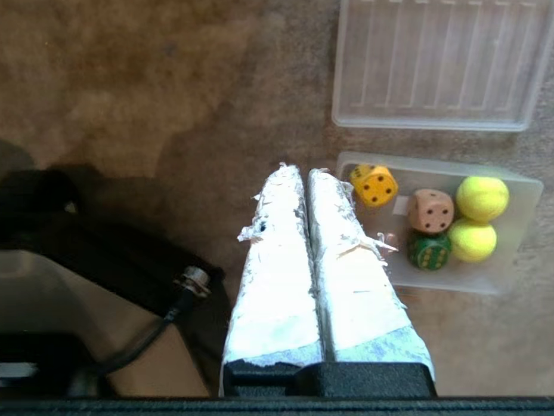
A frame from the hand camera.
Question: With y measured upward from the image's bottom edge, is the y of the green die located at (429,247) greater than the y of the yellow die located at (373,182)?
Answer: no

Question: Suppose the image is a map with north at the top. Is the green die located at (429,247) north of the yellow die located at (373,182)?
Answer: no

